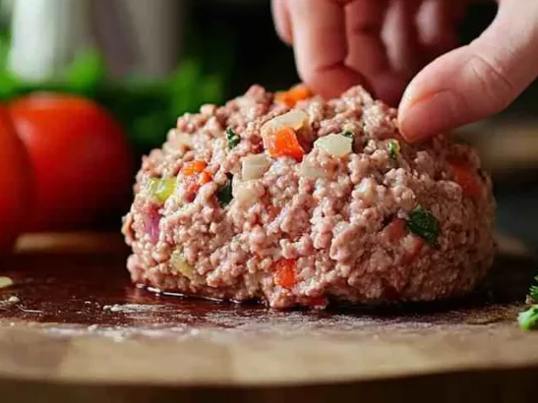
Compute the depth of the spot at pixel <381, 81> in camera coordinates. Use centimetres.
80.4 cm
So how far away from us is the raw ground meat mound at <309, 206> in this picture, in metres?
0.660 m
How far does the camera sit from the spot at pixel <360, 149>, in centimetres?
67.6 cm
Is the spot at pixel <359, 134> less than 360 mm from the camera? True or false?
False
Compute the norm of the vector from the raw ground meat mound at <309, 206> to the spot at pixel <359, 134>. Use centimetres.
3.6 cm
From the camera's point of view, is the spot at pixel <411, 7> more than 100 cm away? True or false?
False
